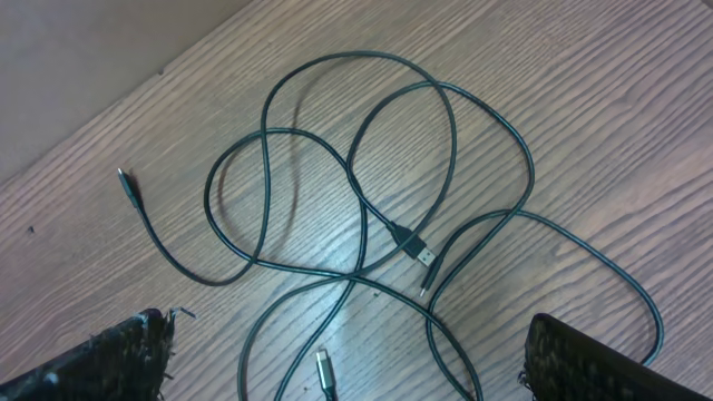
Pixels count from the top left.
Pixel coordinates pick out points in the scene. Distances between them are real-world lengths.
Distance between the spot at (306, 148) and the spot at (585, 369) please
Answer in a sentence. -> Taking depth into account, the spot at (306, 148) and the spot at (585, 369) are 11.6 inches apart.
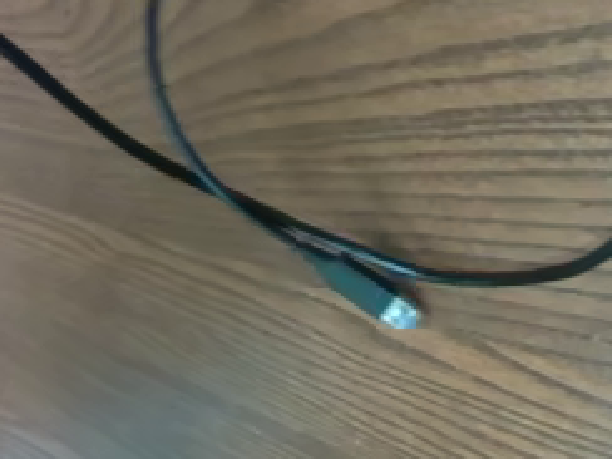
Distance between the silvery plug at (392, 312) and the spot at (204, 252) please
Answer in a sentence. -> Taking depth into account, the silvery plug at (392, 312) and the spot at (204, 252) are 4.8 inches apart.
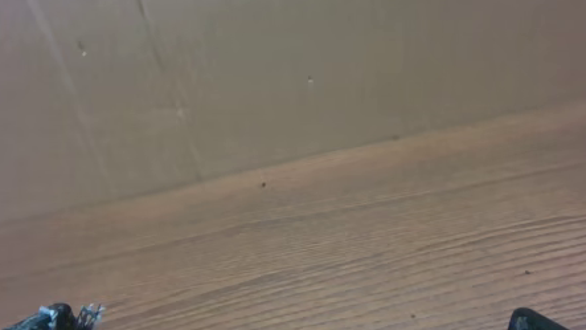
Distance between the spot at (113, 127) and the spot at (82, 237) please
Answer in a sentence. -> Taking depth into account, the spot at (113, 127) and the spot at (82, 237) are 6.4 inches apart.
